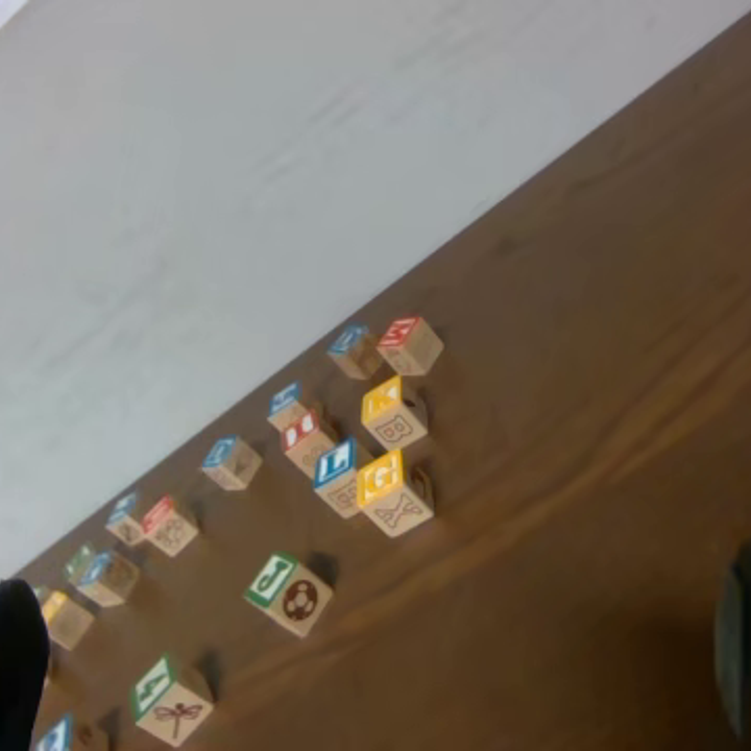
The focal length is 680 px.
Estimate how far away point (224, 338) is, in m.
0.625
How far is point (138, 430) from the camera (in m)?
0.661
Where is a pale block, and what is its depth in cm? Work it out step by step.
Pixel: (395, 493)
Opposite edges: (376, 458), (411, 529)
Apparent size = sqrt((411 - 376)^2 + (529 - 458)^2) = 79 px
True size: about 4.2 cm
Distance from the camera = focal length * true size / apparent size = 680 * 4.2 / 79 = 36.2 cm
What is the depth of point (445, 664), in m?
0.291
